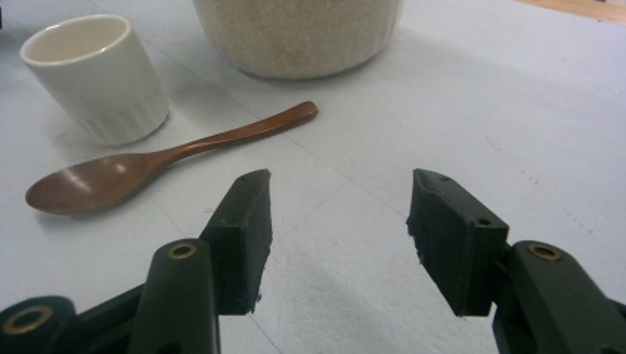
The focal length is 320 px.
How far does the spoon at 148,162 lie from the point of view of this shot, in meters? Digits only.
0.20

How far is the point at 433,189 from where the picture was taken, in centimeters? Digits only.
9

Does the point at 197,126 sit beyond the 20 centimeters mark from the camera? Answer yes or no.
Yes

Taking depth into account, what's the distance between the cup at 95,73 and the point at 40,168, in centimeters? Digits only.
9

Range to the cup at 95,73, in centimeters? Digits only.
18

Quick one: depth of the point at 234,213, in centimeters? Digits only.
8

